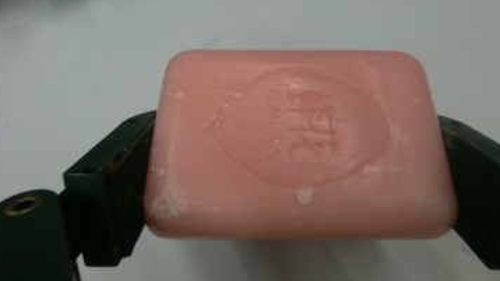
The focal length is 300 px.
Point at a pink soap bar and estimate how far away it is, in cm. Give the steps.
Pixel: (298, 153)
Edges: (154, 143), (442, 143)
Apparent size = 442 - 154 = 288 px
True size ~ 7.4 cm
Distance from the camera = focal length * true size / apparent size = 300 * 7.4 / 288 = 7.7 cm
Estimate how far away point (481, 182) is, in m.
0.071
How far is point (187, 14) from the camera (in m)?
0.199
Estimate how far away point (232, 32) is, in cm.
18.8
